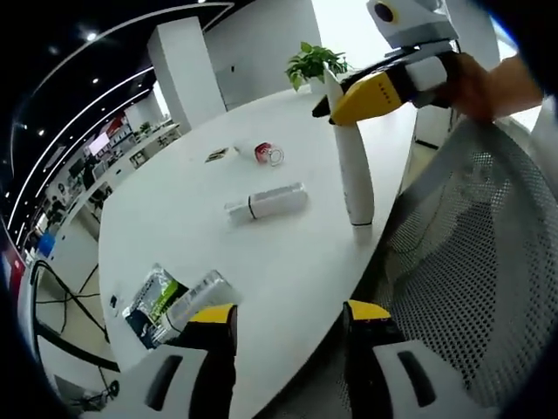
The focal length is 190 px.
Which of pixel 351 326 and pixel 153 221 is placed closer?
pixel 351 326

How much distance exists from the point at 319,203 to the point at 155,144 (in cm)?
518.0

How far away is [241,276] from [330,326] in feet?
0.380

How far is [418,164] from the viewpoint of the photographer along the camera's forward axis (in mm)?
1487

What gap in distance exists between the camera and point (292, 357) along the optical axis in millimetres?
136

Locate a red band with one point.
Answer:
(266, 154)

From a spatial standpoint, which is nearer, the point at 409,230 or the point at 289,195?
the point at 409,230

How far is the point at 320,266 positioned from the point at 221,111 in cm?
315.3

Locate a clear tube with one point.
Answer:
(199, 295)

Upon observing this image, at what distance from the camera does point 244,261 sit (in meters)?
0.223

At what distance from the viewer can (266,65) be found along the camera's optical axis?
7.053 feet

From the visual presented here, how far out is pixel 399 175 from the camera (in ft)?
0.907

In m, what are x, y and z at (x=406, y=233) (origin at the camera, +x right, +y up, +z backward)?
(0.146, -0.016, -0.191)

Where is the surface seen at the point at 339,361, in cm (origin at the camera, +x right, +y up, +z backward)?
(4.8, -12.9, -12.8)

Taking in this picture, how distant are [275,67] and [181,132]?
182.1 cm

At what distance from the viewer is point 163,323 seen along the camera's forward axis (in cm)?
14.5

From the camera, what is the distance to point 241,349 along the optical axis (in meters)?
0.147

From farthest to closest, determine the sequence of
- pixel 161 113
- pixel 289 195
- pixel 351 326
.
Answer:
pixel 161 113 → pixel 289 195 → pixel 351 326

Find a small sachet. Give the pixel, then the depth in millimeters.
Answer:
(218, 155), 485 millimeters

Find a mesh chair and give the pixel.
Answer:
(462, 289)

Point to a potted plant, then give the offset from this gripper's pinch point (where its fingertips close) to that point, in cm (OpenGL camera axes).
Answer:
[312, 66], offset (15.1, 95.3, -67.1)

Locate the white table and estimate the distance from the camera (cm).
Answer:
[288, 262], 21.0 cm

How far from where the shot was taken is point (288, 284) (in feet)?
0.626
